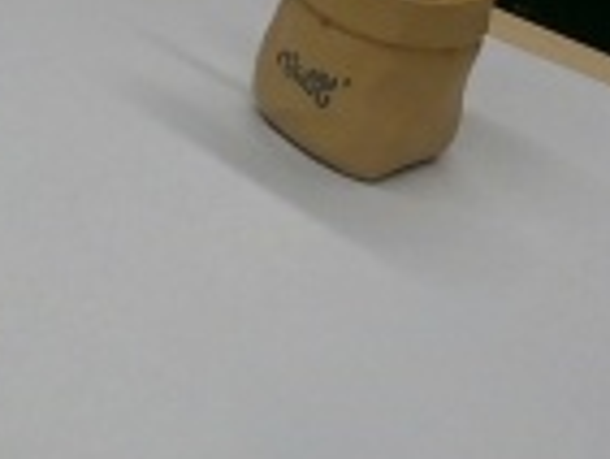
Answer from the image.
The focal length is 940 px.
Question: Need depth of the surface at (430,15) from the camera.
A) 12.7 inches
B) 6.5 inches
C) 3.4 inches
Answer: A

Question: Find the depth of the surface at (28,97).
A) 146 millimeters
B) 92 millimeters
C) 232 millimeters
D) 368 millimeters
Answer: D

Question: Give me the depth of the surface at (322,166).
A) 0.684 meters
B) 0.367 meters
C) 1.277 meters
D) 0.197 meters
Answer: B

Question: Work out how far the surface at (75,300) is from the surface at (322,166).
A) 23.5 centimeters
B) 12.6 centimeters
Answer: B

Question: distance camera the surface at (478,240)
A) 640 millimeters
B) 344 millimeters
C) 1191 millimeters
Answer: B

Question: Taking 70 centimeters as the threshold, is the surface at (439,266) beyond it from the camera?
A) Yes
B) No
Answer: B

